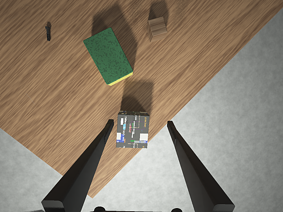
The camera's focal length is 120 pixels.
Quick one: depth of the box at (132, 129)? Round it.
0.23 metres
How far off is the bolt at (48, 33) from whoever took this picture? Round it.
0.24 metres
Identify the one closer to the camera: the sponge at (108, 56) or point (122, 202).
the sponge at (108, 56)
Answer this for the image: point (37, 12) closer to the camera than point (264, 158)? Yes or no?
yes
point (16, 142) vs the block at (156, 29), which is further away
point (16, 142)
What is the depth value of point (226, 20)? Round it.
0.27 metres
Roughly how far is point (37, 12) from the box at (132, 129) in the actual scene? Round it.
0.30 metres
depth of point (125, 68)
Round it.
0.22 metres
